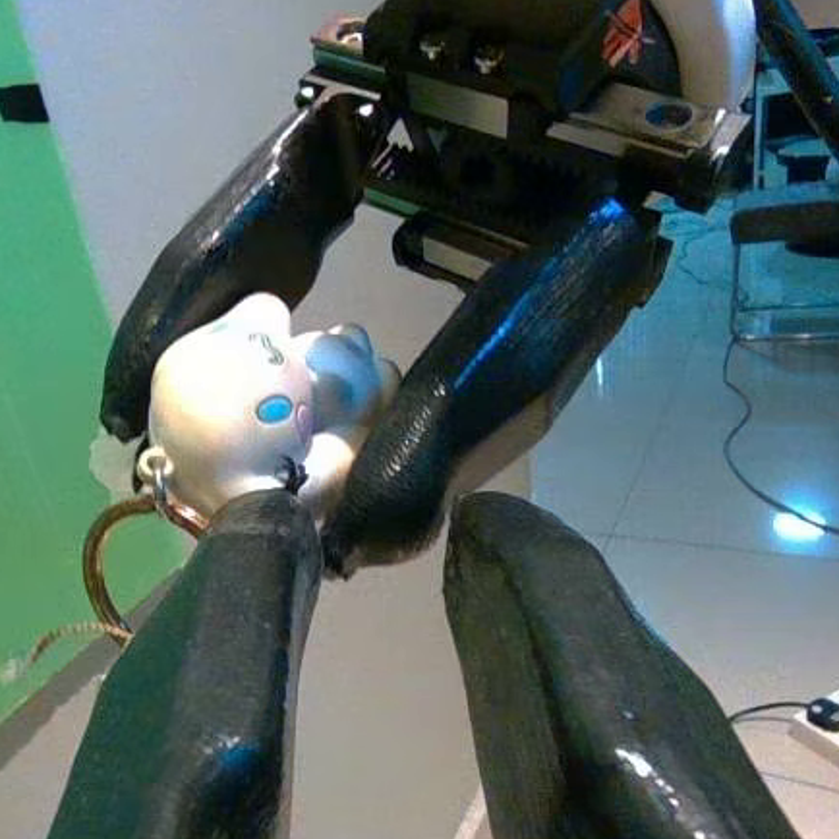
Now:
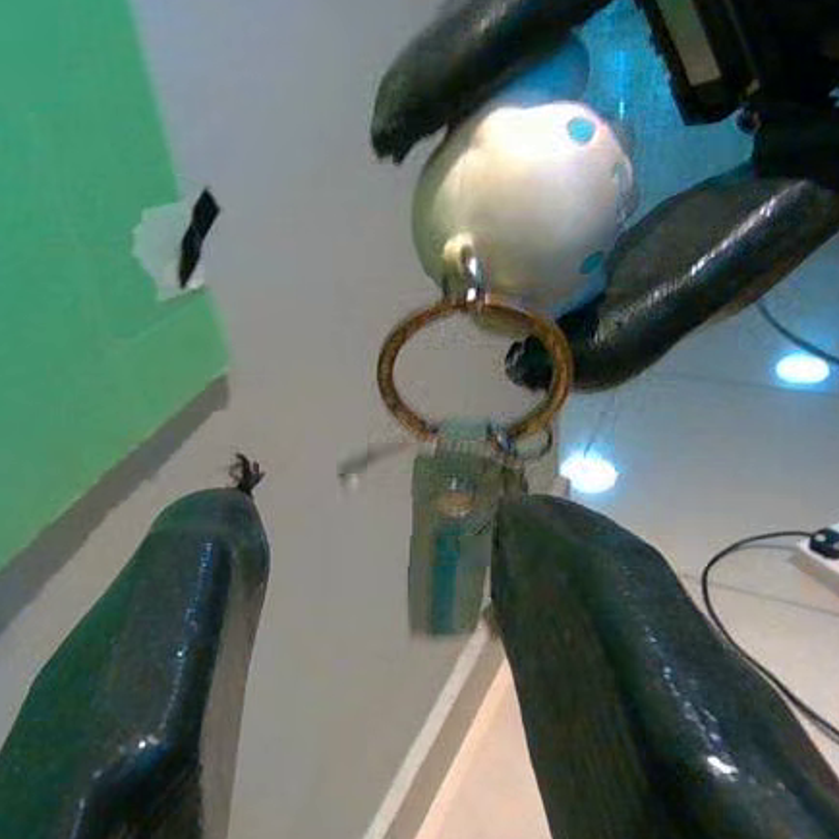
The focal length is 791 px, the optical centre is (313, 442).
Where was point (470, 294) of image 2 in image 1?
moved
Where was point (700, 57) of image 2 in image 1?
moved
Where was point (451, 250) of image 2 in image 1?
moved
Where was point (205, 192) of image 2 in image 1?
hidden
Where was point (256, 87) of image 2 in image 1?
hidden
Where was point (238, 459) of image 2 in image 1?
hidden
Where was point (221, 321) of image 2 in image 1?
hidden
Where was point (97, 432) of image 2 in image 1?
[47, 631]
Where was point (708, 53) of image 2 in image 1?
moved
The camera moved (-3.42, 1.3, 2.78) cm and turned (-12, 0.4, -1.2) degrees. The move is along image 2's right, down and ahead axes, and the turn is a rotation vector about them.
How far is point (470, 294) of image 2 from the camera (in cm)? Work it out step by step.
Same point in image 1: it moved, so can't triangulate
Depth by eye ≈ 11.5 cm
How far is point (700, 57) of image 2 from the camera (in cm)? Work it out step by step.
Same point in image 1: it moved, so can't triangulate
Depth by eye ≈ 13.9 cm
